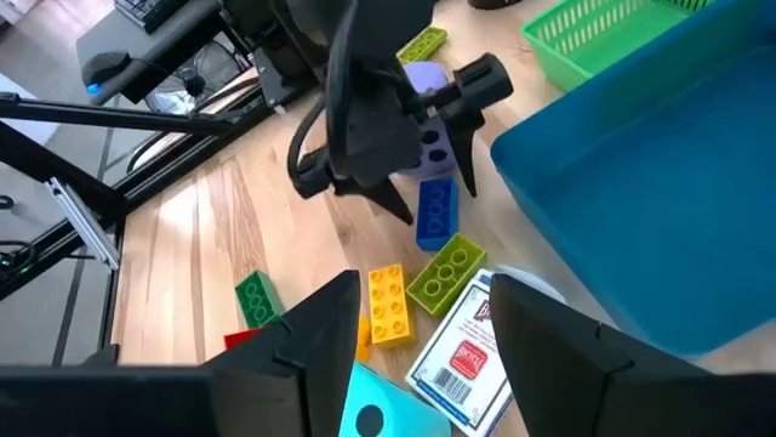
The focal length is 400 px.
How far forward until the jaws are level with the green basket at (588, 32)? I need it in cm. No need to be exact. 33 centimeters
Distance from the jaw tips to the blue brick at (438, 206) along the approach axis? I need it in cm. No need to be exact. 24 centimeters
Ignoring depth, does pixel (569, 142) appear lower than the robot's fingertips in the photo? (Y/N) N
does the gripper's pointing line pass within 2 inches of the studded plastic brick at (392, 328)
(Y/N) N
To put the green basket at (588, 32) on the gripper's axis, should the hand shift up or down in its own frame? Up
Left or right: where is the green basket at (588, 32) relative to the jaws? Right
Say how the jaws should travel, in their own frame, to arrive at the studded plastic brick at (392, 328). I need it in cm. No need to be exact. Left: 1 centimeter / down: 13 centimeters / forward: 16 centimeters
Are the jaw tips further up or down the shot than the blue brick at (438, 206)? Down
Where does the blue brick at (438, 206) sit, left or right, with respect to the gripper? Right
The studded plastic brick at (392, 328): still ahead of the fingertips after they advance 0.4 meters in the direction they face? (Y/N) N
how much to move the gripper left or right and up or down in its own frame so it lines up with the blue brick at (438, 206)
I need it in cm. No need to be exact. Right: 3 centimeters / down: 6 centimeters
